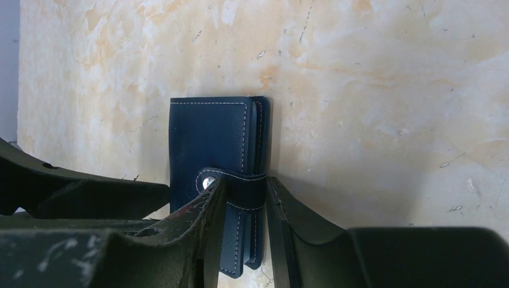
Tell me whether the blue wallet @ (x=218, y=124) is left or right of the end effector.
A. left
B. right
A.

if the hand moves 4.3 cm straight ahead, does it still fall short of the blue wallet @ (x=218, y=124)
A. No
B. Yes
A.

